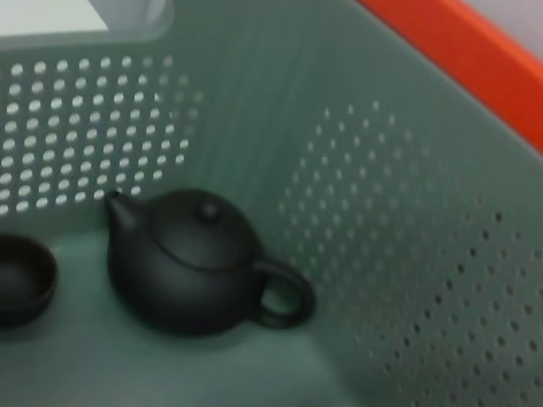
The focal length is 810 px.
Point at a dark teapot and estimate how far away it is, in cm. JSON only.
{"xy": [191, 269], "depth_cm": 37.7}
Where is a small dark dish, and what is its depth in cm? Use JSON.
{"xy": [6, 273], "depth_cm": 38.6}
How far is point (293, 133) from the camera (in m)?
0.392
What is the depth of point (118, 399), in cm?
36.9
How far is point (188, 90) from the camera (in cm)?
38.8
